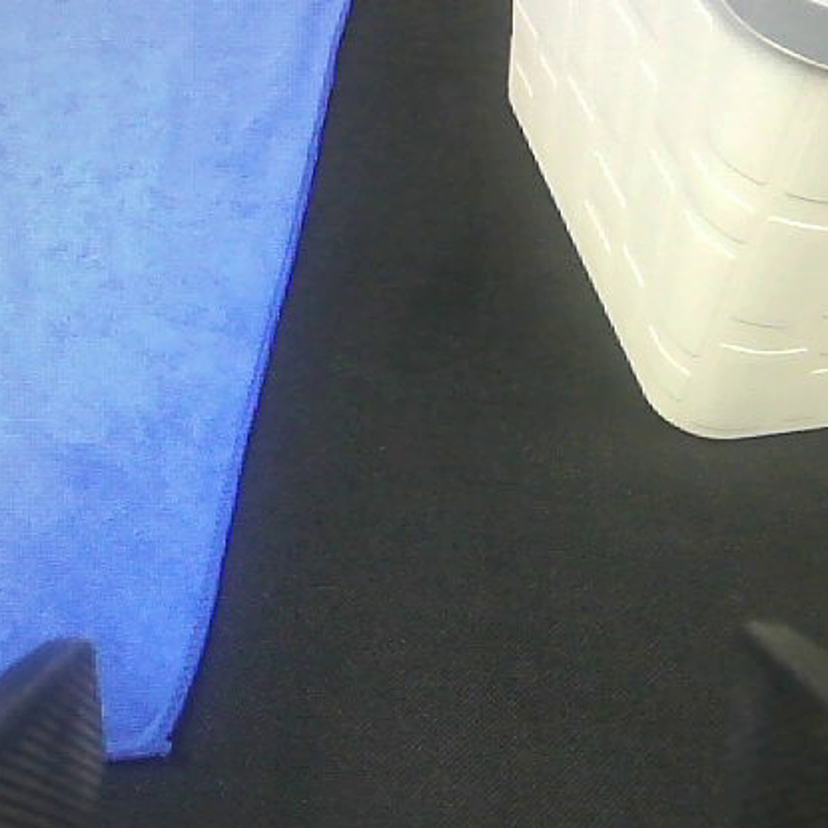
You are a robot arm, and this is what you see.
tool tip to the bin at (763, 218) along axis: 236 mm
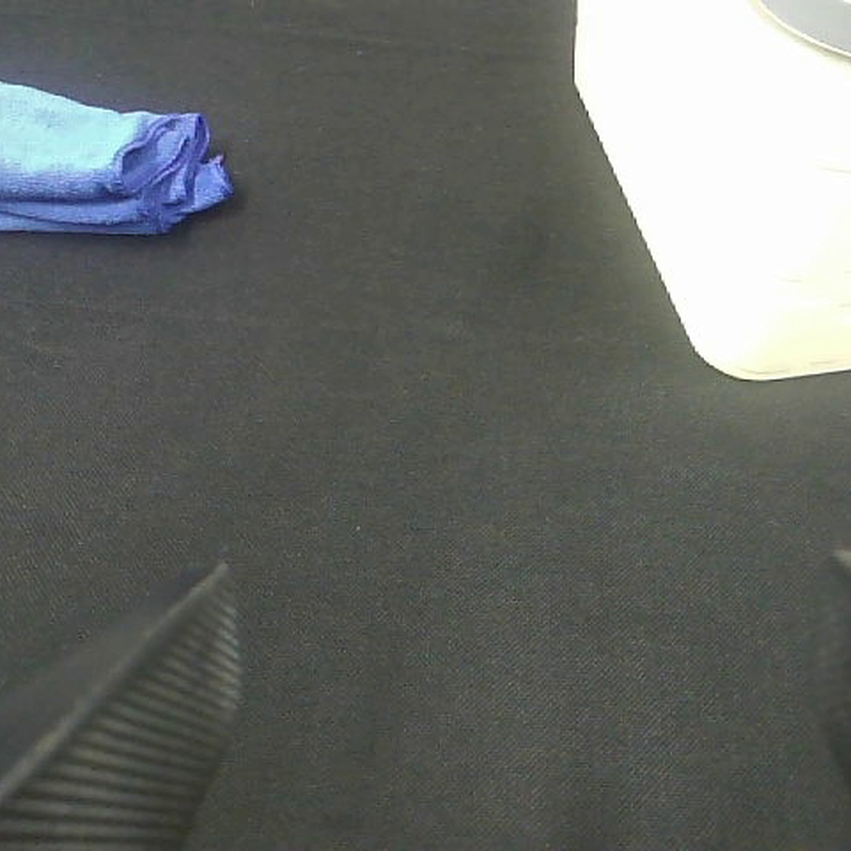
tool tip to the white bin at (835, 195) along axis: 236 mm
